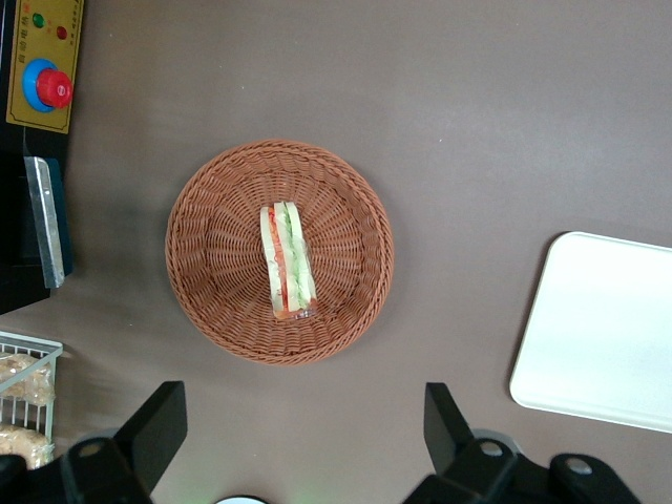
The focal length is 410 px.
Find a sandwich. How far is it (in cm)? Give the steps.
Location: (286, 251)
Opposite edges: (267, 263), (308, 257)
Size in the image = √((308 - 267)² + (263 - 257)²) = 41 px
Physical size ≈ 4.8 cm
Distance from the camera = focal length · physical size / size in the image = 410 · 4.8 / 41 = 48.0 cm
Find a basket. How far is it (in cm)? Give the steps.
Location: (215, 261)
Opposite edges: (166, 252), (393, 252)
Size in the image = 393 - 166 = 227 px
Physical size ≈ 29.1 cm
Distance from the camera = focal length · physical size / size in the image = 410 · 29.1 / 227 = 52.6 cm
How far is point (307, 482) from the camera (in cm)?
64.8
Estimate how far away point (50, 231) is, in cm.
48.0
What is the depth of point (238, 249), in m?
0.562
